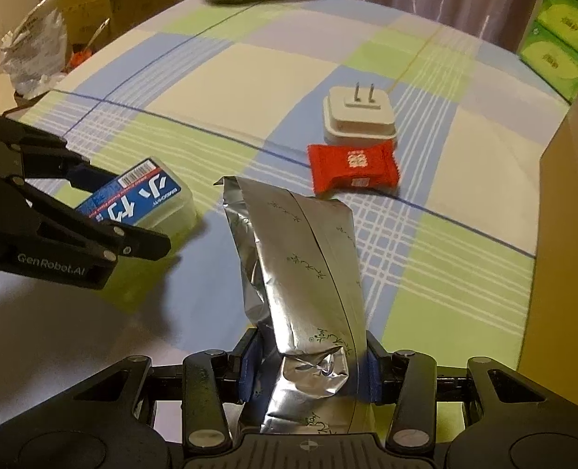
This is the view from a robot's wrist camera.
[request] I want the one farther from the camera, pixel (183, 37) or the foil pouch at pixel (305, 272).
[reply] pixel (183, 37)
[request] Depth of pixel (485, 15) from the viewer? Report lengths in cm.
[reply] 99.9 centimetres
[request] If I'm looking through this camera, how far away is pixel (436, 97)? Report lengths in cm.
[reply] 34.7 centimetres
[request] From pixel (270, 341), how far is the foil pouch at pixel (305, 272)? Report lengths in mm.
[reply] 26 millimetres
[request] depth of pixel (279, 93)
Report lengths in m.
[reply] 0.338 metres
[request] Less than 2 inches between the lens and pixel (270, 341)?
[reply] no
